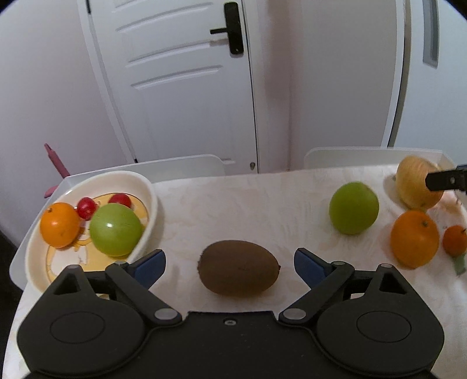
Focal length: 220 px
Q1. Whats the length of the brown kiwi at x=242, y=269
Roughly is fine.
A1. 0.06 m

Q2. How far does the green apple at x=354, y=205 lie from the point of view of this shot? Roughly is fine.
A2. 0.18 m

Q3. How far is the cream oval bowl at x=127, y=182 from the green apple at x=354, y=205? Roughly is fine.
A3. 0.27 m

